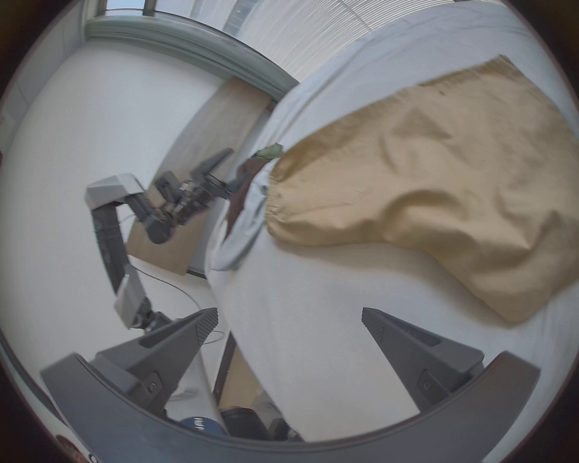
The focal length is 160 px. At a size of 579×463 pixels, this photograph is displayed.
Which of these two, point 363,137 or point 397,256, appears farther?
point 363,137

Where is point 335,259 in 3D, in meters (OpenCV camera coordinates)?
(0.056, 0.034, 0.184)

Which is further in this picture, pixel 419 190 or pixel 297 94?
pixel 297 94

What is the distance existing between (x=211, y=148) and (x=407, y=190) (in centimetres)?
109.4

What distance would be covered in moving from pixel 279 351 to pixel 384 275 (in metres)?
0.178

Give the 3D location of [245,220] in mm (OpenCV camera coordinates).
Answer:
(-122, -32, 425)

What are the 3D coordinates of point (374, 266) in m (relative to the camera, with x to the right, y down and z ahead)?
(0.085, 0.034, 0.142)

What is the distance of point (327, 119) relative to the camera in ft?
1.079

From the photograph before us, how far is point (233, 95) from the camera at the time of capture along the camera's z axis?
91.7 cm

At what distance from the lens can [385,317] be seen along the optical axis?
70mm

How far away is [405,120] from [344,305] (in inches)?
8.72

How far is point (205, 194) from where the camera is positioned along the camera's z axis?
0.317 meters

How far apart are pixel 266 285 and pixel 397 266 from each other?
22.3cm

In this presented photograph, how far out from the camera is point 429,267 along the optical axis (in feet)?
0.325

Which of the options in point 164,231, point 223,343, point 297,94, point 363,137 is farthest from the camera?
point 223,343

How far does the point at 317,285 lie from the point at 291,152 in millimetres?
237

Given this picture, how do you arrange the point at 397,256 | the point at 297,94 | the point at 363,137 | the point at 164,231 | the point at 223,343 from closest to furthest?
the point at 397,256
the point at 363,137
the point at 164,231
the point at 297,94
the point at 223,343

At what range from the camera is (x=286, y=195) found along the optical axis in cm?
25.9

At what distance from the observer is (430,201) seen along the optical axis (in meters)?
0.085

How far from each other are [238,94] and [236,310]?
4.628 feet

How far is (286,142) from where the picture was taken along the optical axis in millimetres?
507

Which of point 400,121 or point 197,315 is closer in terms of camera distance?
point 197,315

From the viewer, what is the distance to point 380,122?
0.524 feet
